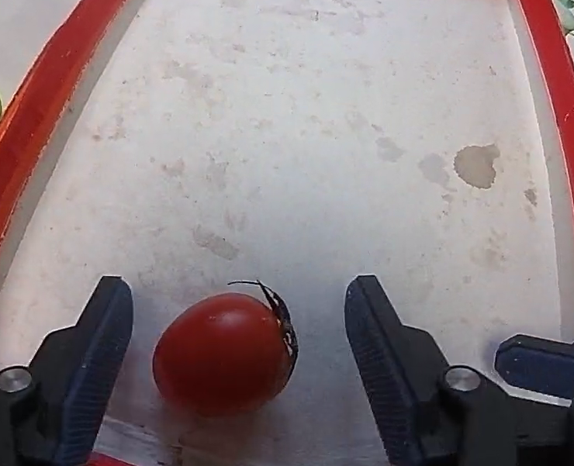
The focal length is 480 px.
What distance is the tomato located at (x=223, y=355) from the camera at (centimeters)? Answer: Its depth is about 10.8cm.
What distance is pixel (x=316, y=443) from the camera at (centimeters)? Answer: Its depth is about 12.9cm.
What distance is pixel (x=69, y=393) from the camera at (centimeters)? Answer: Its depth is about 7.7cm.
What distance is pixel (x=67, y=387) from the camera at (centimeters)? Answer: Its depth is about 7.8cm.
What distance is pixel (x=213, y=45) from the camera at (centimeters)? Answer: Its depth is about 18.1cm.
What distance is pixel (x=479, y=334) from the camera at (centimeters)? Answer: Its depth is about 15.3cm.
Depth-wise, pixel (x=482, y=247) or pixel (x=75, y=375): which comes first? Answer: I'd say pixel (x=75, y=375).
